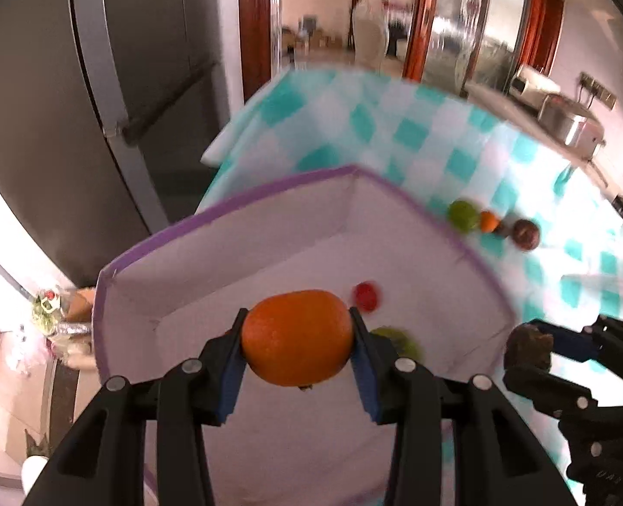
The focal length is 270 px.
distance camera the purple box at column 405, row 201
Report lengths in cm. 27.4 cm
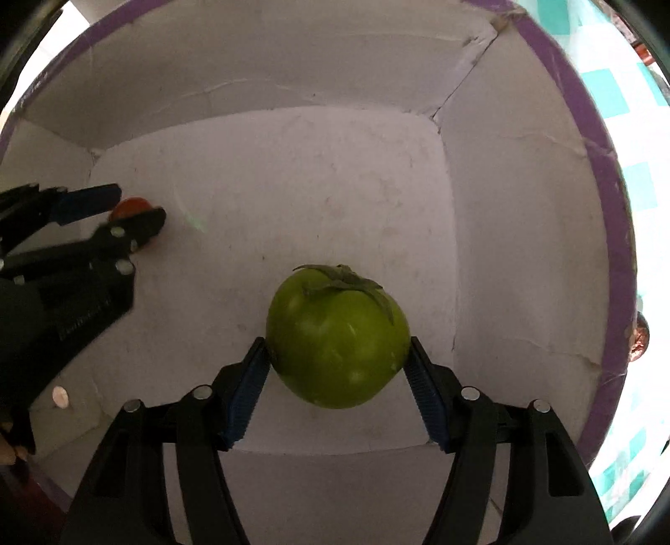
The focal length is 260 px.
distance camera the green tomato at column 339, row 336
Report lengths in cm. 8.7 cm
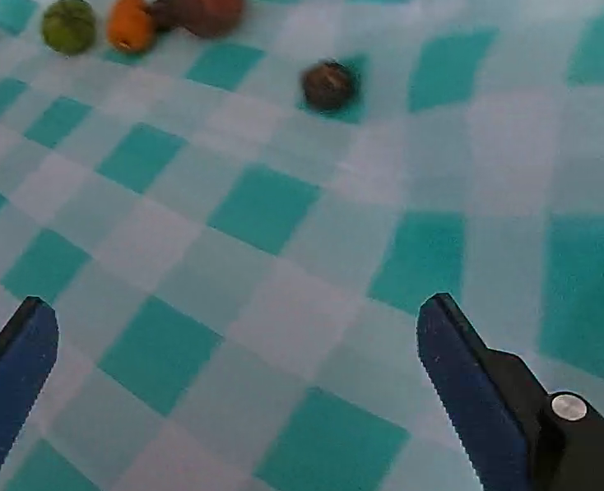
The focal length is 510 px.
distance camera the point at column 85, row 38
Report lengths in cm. 44.5 cm
